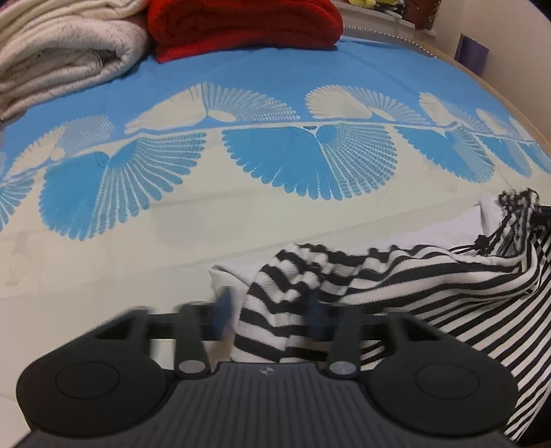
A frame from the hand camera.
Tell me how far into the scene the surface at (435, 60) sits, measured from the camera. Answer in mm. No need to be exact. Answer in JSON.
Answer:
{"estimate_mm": 827}
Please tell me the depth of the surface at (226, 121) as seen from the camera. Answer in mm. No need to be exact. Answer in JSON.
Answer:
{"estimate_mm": 325}
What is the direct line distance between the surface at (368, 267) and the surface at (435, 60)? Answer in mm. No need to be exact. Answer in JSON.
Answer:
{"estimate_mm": 1263}
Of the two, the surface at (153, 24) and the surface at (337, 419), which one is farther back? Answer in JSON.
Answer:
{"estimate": "surface at (153, 24)"}
